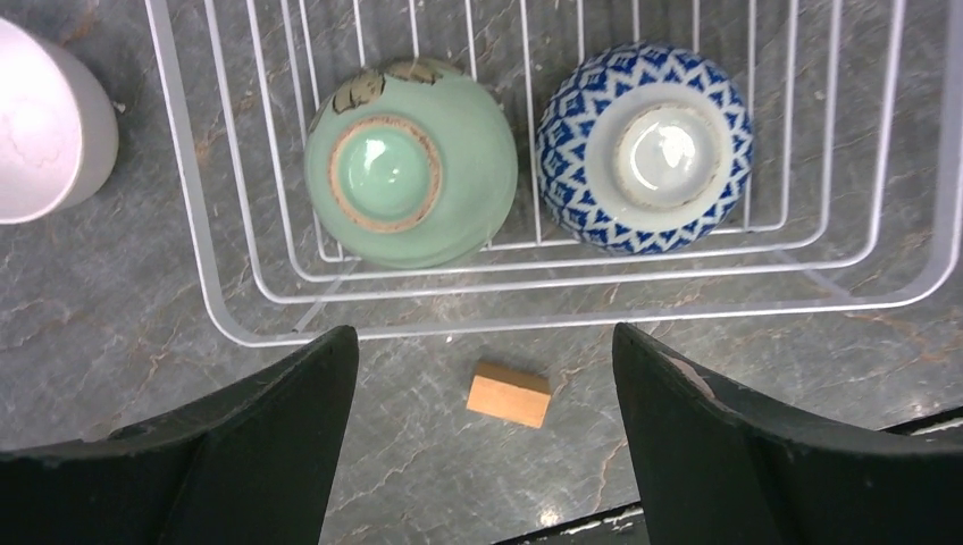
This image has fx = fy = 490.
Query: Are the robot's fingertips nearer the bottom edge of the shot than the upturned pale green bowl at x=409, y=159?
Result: Yes.
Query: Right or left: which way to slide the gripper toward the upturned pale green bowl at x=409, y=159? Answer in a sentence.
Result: Measured against the claw, the upturned pale green bowl at x=409, y=159 lies left.
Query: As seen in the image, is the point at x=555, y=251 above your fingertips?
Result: Yes.
